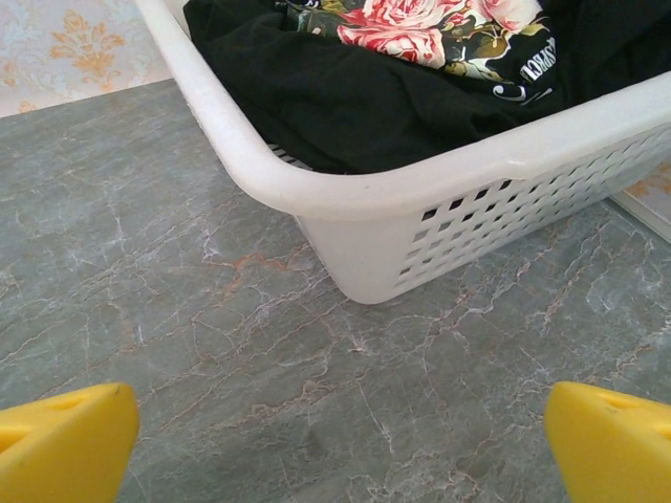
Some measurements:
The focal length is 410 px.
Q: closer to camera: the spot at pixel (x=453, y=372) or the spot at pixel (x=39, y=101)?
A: The spot at pixel (x=453, y=372) is nearer.
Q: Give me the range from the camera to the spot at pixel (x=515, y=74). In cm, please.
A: The spot at pixel (x=515, y=74) sits about 23.2 cm away.
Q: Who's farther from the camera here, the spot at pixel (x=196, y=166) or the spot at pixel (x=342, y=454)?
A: The more distant is the spot at pixel (x=196, y=166).
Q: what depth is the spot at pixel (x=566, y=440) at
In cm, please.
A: 8.7 cm or so.
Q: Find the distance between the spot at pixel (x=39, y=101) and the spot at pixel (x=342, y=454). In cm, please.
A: Straight line: 40.7 cm.
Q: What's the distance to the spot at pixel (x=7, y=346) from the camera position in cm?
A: 19.8 cm or so.
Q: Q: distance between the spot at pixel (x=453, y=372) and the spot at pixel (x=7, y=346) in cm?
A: About 21.2 cm apart.
